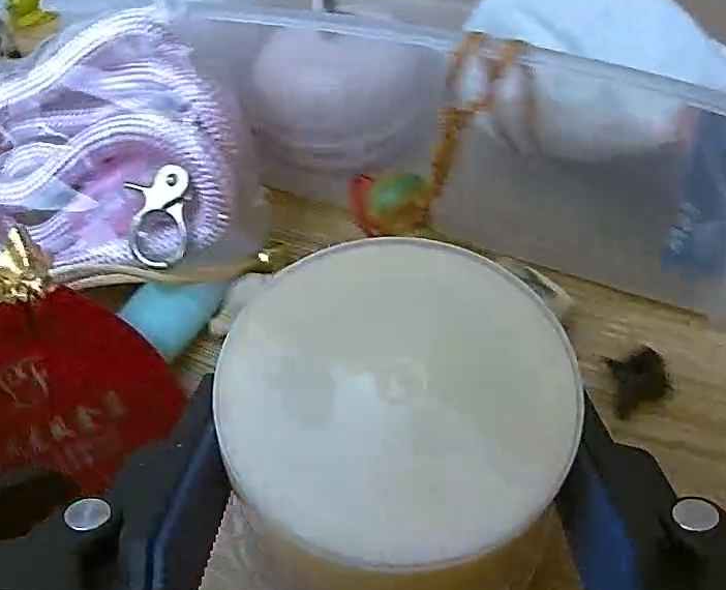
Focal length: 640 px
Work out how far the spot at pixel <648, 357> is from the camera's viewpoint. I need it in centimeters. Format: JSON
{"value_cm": 14.9}
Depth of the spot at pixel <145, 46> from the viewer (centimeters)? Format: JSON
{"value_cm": 16.0}
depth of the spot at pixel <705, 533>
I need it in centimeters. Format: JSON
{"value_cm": 7.1}
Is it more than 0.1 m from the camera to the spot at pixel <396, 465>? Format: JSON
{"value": false}
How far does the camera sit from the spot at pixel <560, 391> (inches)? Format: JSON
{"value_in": 3.5}
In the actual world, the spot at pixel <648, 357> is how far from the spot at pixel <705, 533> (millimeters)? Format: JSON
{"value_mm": 85}
